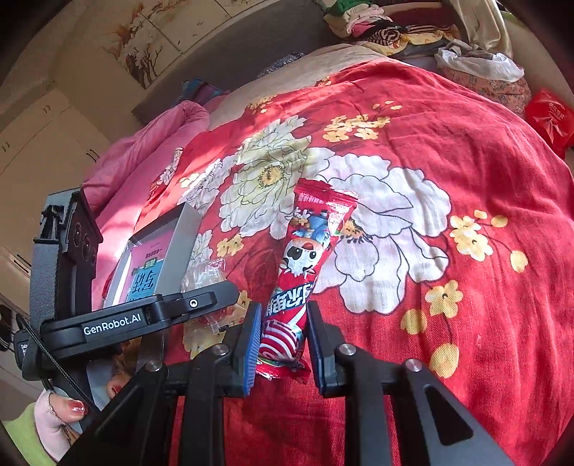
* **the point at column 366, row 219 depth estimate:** 15.1 centimeters
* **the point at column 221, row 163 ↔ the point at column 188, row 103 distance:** 69.9 centimeters
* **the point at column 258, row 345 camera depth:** 10.1 centimeters
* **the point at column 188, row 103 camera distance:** 76.3 centimeters
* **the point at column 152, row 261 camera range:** 33.2 centimeters
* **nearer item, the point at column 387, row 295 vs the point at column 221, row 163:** the point at column 387, row 295
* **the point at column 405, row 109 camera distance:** 20.5 centimeters
